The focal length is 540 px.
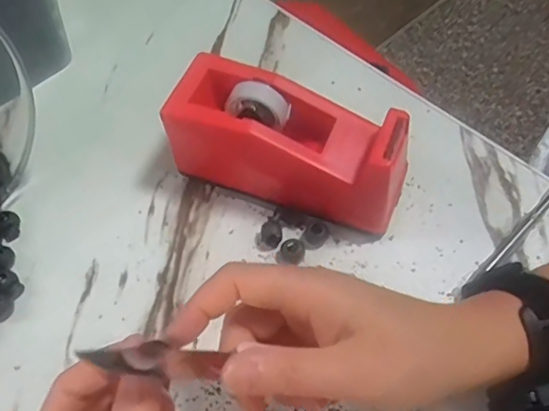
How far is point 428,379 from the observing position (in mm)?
225

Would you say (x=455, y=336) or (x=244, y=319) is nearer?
(x=455, y=336)

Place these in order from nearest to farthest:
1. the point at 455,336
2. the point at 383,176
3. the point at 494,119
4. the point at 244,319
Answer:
the point at 455,336
the point at 244,319
the point at 383,176
the point at 494,119

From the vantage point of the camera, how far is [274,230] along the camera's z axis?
346 mm

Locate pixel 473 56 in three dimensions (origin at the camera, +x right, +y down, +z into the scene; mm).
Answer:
(492, -370, 1341)

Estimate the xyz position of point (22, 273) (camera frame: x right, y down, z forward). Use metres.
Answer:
(-0.163, 0.044, 0.352)

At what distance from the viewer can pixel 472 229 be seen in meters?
0.35

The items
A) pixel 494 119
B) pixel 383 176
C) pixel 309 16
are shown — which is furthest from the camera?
pixel 494 119

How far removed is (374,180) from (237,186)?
0.10 meters

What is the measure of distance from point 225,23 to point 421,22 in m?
1.07

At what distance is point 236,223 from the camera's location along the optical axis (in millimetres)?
363

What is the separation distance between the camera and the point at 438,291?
33.2 centimetres

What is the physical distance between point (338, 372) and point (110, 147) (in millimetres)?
257

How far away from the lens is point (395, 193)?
344mm

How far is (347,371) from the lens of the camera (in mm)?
220

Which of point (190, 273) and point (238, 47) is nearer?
point (190, 273)

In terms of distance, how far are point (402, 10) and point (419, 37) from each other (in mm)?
85

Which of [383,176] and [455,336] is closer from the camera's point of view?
[455,336]

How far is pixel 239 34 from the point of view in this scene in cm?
45.7

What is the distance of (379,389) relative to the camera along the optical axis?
221mm

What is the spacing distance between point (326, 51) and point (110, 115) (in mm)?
177

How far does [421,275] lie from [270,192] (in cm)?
10.9

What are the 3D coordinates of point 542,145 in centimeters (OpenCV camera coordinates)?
(28.9, -6.5, 58.5)
